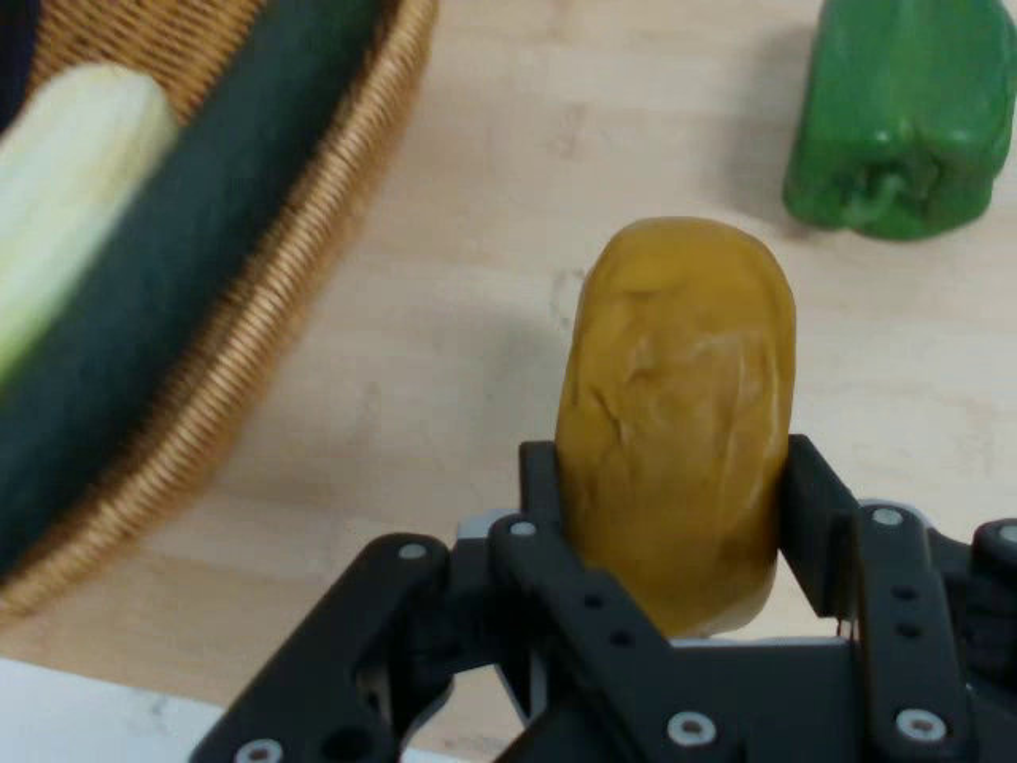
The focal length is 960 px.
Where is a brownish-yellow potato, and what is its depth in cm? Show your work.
Location: (679, 377)
Opposite edges: (560, 415), (788, 438)
Size in the image = sqrt((788 - 560)**2 + (438 - 415)**2) = 229 px
Actual size ~ 4.2 cm
Distance from the camera = focal length * actual size / size in the image = 960 * 4.2 / 229 = 17.6 cm
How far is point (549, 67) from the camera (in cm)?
37.6
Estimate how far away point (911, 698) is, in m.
0.10
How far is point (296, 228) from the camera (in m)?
0.29
